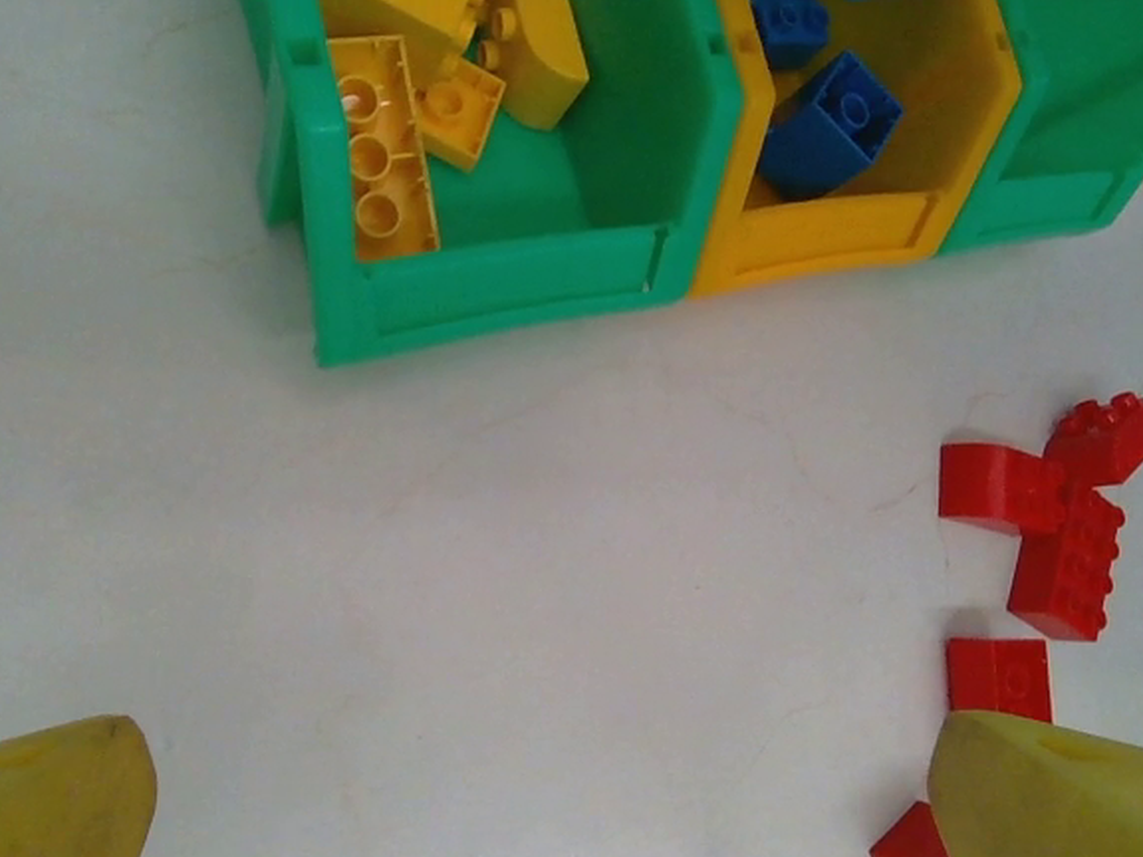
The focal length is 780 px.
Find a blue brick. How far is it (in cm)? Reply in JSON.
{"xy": [836, 129], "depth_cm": 26.8}
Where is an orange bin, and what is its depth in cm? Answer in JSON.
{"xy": [937, 44], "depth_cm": 27.1}
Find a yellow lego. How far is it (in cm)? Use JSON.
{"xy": [532, 48], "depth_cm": 24.1}
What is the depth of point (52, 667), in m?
0.199
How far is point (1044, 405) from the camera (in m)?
0.363
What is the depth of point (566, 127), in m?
0.272
